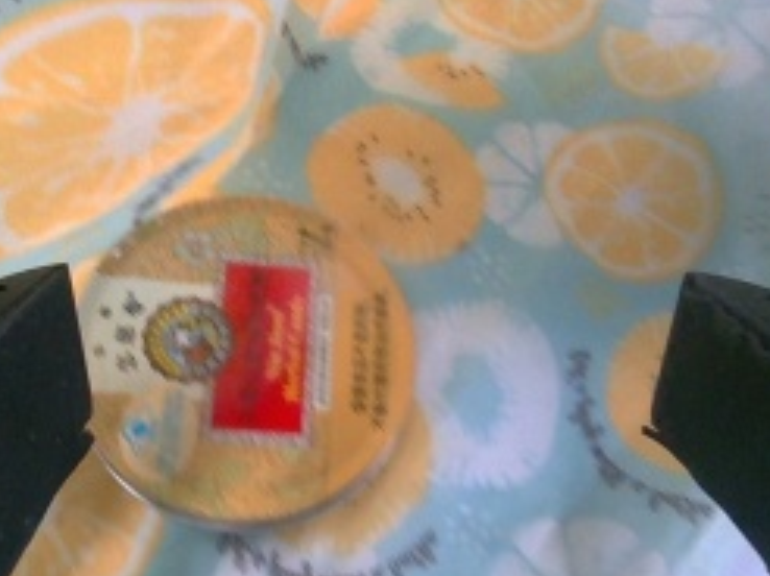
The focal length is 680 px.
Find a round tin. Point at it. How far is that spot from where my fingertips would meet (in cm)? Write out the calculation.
Where the fingertips would meet: pixel (355, 336), depth ≈ 10.8 cm
Round tin: pixel (242, 377), depth ≈ 13.5 cm
Ahead = object depth - fingertip depth = 13.5 - 10.8 = 2.7 cm
Right of the fingertips ≈ -2.1 cm
Down from the fingertips ≈ 0.7 cm
Straight-line distance = √(ahead² + right² + down²) = √(2.7² + (-2.1)² + 0.7²) = 3.5 cm
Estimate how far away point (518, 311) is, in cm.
17.4
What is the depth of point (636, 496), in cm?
16.0
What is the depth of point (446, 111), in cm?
19.3
